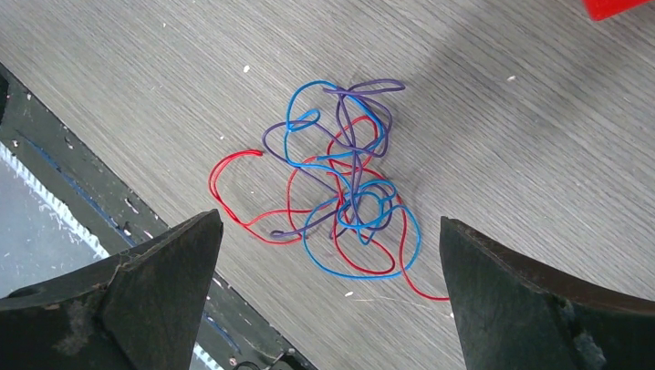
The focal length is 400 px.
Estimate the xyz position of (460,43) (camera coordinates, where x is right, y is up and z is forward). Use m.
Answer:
(0.072, 0.077, 0.211)

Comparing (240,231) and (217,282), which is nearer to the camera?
(240,231)

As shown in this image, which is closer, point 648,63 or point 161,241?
point 161,241

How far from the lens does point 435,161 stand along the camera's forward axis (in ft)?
0.79

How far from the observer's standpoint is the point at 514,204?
0.23 meters

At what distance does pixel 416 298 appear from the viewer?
28.4 centimetres

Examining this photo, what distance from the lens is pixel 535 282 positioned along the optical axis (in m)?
0.08

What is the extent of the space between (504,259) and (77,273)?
0.330ft

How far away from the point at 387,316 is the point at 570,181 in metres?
0.16

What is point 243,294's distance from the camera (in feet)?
1.22

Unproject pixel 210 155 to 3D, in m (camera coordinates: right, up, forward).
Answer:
(-0.097, 0.025, 0.328)

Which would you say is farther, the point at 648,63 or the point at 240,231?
the point at 240,231

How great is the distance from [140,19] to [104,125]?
12.0 cm

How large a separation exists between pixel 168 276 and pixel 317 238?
0.20 metres

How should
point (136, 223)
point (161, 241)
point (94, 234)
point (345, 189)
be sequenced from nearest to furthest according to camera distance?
point (161, 241), point (345, 189), point (136, 223), point (94, 234)

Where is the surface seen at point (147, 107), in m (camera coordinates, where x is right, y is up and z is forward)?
(-0.156, 0.068, 0.342)

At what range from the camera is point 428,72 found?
224 mm

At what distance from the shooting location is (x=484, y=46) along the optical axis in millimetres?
206

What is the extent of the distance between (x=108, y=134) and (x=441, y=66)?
0.32m

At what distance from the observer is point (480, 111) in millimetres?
218

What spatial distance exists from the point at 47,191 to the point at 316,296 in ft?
1.18

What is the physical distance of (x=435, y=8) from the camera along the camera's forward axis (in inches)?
8.26

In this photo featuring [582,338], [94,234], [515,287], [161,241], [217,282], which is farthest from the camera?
[94,234]
